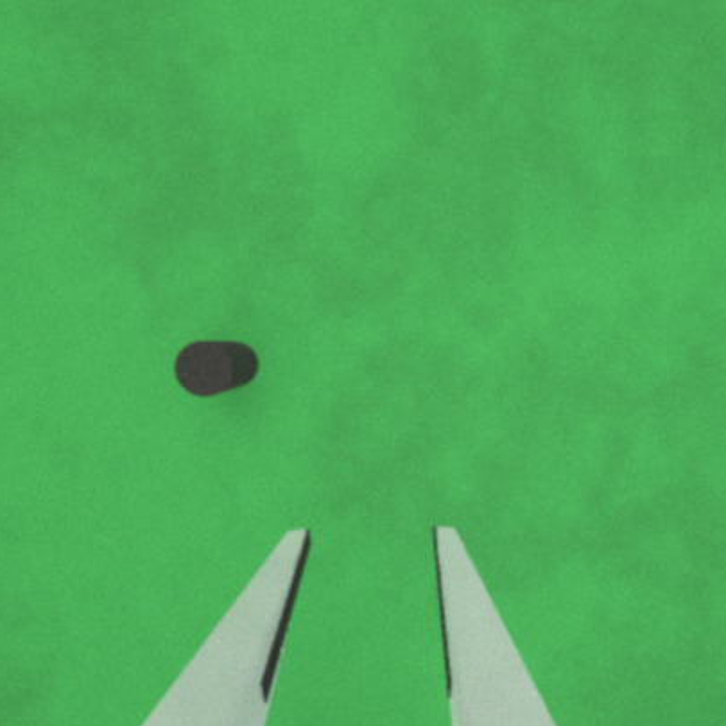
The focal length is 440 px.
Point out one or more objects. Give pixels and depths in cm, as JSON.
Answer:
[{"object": "cap", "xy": [216, 366], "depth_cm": 14.4}]

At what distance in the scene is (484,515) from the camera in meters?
0.175

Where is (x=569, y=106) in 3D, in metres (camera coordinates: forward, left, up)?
(0.167, -0.081, 0.098)

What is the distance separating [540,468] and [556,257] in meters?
0.086

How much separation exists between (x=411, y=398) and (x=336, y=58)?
0.129 metres

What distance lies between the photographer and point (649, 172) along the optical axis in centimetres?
16.6

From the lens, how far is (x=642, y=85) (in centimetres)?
16.5

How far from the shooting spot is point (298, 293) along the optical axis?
17.4cm

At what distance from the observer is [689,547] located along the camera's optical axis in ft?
0.564

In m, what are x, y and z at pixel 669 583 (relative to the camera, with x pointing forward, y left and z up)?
(0.173, -0.135, -0.097)

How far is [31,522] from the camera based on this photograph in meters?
0.182

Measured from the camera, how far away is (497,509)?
6.87 inches

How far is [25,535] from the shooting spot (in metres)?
0.182
